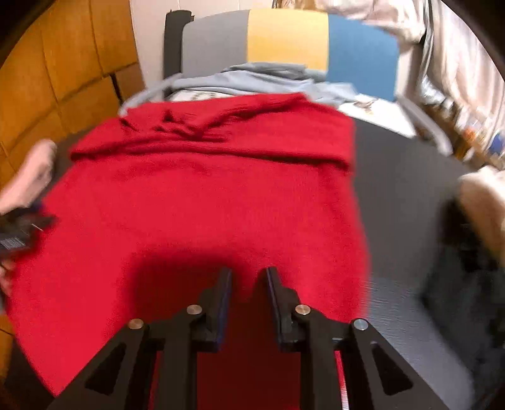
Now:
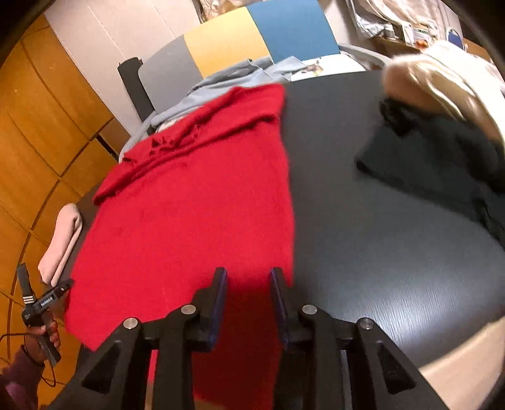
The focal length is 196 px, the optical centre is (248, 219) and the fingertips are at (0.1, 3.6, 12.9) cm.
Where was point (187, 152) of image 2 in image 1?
[210, 152]
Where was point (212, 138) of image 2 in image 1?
[257, 152]
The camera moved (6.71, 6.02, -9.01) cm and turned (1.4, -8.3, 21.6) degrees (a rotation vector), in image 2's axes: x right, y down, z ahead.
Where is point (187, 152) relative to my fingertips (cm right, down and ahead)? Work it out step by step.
Same point in image 1: (210, 152)
Lens distortion: too large to triangulate
Depth by eye ≈ 31.1 cm
Right of the camera ≈ -10.5 cm
Down from the camera ≈ -11.6 cm
From the fingertips = (right, down, depth) - fingertips = (-10.5, -11.6, 31.1) - (0.1, 3.6, 12.9) = (-10.6, -15.2, 18.2) cm
Is that point where the fingertips would close? no
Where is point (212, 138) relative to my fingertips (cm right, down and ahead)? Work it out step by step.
Same point in image 1: (257, 152)
Lens distortion: small
Without the rotation = (257, 152) rotated by (-1.4, 8.3, -21.6) degrees = (260, 153)
Parallax in x = 260 - 212 = 48 px
Pixels from centre = 260 - 248 = 12 px
Depth = (focal length × move right - pixels from centre × move ahead) / parallax = (196 × 6.71 - 12 × (-9.01)) / 48 = (1315.16 - (-108.12)) / 48 = 1423.28 / 48 = 29.7 cm
Right of the camera ≈ -5.9 cm
Down from the camera ≈ -13.4 cm
From the fingertips = (right, down, depth) - fingertips = (-5.9, -13.4, 29.7) - (0.1, 3.6, 12.9) = (-6.0, -17.0, 16.8) cm
Is that point where the fingertips would close? no
